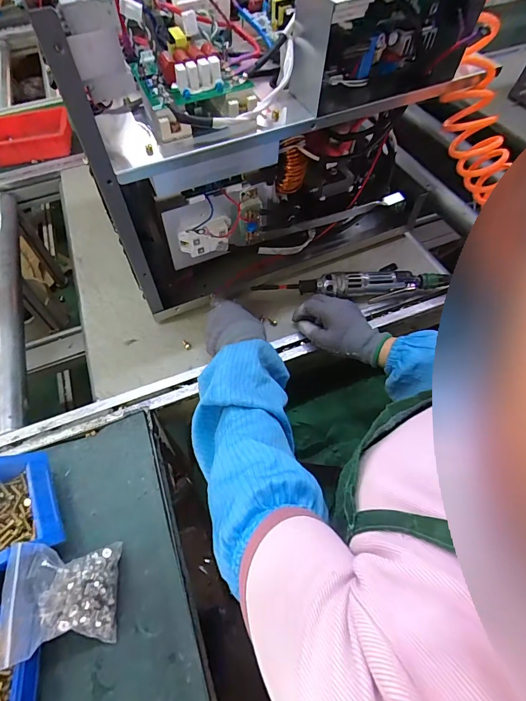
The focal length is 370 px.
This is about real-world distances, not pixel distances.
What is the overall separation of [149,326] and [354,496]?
420 mm

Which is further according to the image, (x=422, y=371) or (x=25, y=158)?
(x=25, y=158)

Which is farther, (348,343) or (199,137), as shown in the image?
(348,343)

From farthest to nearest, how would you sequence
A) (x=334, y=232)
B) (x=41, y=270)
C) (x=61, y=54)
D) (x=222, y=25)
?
1. (x=41, y=270)
2. (x=334, y=232)
3. (x=222, y=25)
4. (x=61, y=54)

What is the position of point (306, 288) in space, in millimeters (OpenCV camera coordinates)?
(69, -107, 608)

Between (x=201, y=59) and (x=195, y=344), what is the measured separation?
0.38 metres

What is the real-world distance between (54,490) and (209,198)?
0.42 metres

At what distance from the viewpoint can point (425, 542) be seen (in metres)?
0.20

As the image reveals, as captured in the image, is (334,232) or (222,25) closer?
(222,25)

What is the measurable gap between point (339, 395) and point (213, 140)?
1.490ft

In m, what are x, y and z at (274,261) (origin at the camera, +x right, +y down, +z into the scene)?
(0.018, -0.160, 0.632)

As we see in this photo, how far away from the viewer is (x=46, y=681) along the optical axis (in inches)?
15.01

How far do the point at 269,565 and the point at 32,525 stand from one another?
30.2 cm

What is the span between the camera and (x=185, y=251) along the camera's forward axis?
530 mm

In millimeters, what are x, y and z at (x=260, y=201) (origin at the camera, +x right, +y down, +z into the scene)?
(-5, -220, 512)

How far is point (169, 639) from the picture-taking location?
0.40 meters

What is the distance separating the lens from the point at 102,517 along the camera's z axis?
446 mm

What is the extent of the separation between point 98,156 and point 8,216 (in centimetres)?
56.5

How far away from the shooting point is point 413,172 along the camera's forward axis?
65.7 cm

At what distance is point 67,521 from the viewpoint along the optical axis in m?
0.44

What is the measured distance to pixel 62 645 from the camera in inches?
15.45

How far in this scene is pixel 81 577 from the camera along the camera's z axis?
15.12 inches

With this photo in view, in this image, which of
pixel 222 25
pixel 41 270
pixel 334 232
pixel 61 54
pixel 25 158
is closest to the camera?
pixel 61 54
